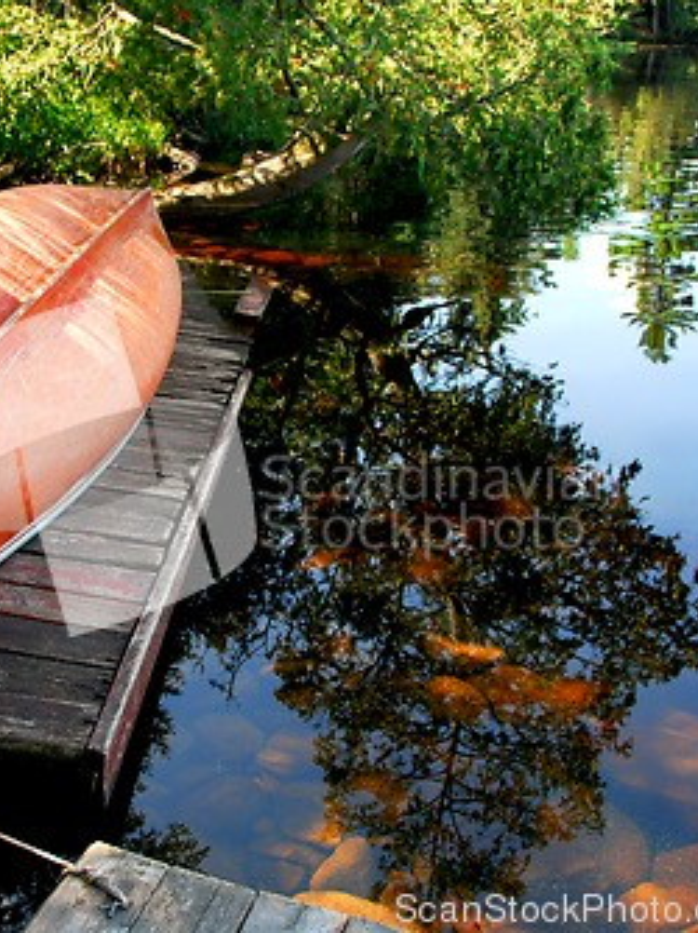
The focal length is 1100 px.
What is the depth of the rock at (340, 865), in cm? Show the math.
Edge pixels: (311, 876), (378, 876)
Physical size ≈ 22.3 cm
Size in the image = 378 − 311 = 67 px
Distance = focal length × physical size / size in the image = 1100 × 22.3 / 67 = 366.1 cm
